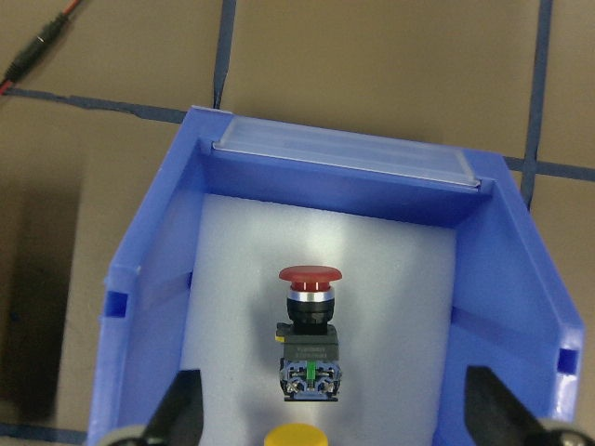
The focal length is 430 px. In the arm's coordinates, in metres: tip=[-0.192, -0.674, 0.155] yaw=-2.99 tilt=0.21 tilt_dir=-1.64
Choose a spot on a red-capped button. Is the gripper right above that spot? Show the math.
Red-capped button: at (309, 325)
Spot straight below the gripper: (313, 338)
Gap right in the picture ≈ -0.003 m
Gap up in the picture ≈ 0.007 m
Picture right, in the arm's axes = (cos(yaw), sin(yaw)) = (cos(-2.99), sin(-2.99)) = (-0.989, -0.151)
Picture up, in the arm's axes = (-sin(yaw), cos(yaw)) = (0.151, -0.989)
Move = gap right × picture right + gap up × picture up = -0.003 × (-0.989, -0.151) + 0.007 × (0.151, -0.989) = (0.004, -0.006) m
Target = tip + move = (-0.192, -0.674) + (0.004, -0.006) = (-0.188, -0.680) m
Length of the move = √(0.004² + (-0.006)²) = 0.007 m
Lined up (within 0.02 m)? 0.007 < 0.02, so yes
